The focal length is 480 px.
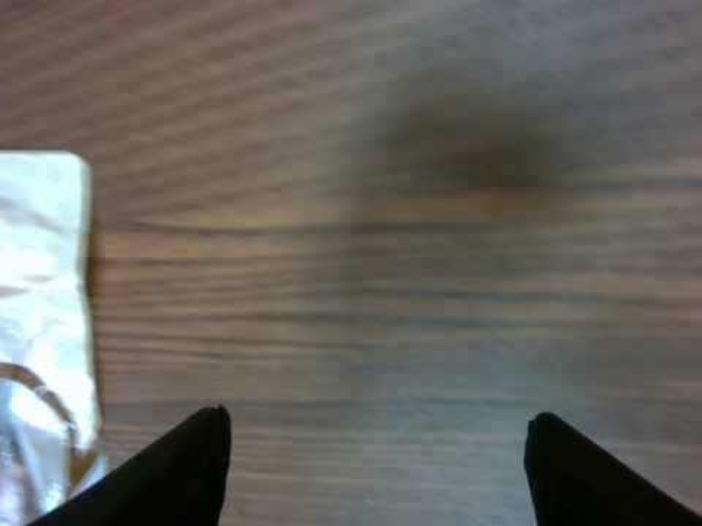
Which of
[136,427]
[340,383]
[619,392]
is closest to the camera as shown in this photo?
[619,392]

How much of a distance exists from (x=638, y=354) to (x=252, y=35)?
154 millimetres

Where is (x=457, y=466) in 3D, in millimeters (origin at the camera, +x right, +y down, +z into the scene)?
(38, 72, 166)

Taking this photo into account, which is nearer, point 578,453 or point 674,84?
point 578,453

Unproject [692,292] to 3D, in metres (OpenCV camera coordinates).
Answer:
(0.101, 0.009, 0.132)

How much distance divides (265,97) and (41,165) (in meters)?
0.089

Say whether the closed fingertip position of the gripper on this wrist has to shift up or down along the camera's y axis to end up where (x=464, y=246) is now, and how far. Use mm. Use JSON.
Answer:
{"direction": "up", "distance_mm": 40}

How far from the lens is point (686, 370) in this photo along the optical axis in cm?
13.8

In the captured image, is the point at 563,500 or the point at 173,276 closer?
the point at 563,500

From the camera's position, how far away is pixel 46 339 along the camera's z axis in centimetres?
19.1

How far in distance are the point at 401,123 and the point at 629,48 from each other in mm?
65

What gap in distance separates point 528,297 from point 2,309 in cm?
19.1

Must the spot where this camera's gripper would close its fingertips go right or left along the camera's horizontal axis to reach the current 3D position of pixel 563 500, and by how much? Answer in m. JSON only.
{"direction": "right", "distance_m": 0.028}

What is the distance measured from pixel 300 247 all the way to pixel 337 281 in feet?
0.054

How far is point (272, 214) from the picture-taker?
159 mm

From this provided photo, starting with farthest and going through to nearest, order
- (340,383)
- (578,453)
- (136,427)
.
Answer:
(136,427), (340,383), (578,453)

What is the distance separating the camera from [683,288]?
133mm

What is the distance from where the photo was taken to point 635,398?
144 millimetres

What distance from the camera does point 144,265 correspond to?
0.177 metres

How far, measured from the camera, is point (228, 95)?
153 millimetres

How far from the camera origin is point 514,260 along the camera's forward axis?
0.470ft

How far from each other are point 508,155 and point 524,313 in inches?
1.94

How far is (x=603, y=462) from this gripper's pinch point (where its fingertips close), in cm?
4.2

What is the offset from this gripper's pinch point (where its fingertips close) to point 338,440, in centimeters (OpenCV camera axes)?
(-1.0, 3.1, 8.1)

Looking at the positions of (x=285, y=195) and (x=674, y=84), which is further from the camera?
(x=285, y=195)

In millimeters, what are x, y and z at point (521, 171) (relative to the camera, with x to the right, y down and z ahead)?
(50, -27, 136)

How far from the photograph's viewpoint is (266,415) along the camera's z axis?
18.0cm
